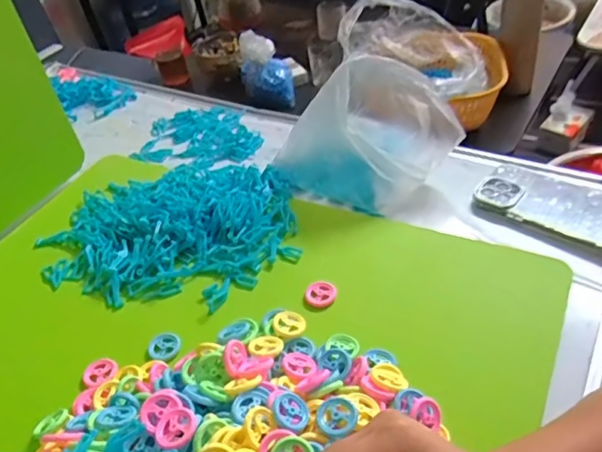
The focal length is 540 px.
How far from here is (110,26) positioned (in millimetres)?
1609

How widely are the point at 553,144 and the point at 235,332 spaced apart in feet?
3.758

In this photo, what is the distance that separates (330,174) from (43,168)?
384mm

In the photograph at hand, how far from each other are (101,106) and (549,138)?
104.7 centimetres

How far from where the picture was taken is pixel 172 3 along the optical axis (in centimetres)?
163.0

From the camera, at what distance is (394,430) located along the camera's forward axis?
276mm

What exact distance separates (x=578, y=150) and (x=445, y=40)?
19.66 inches

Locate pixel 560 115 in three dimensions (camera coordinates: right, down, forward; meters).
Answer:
(0.626, -0.266, 1.306)

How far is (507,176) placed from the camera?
59.5cm

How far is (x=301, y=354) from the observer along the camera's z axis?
45.3cm

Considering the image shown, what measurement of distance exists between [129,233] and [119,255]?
1.24 inches

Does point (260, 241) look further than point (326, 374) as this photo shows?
Yes

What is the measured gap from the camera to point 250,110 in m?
0.784

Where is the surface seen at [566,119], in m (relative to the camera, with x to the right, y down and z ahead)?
(0.640, -0.256, 1.304)

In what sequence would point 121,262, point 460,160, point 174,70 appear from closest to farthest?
point 121,262 → point 460,160 → point 174,70

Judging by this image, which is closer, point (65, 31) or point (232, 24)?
point (232, 24)

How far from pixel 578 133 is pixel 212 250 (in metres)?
1.110

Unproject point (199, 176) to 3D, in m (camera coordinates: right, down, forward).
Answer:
(-0.123, -0.060, 0.664)

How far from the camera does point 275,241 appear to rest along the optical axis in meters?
0.565

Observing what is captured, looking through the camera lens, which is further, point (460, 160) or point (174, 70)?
point (174, 70)

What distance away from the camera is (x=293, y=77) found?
102.2cm

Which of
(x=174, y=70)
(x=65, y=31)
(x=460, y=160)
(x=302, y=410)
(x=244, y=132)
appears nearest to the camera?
(x=302, y=410)

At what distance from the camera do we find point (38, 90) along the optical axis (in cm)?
64.8
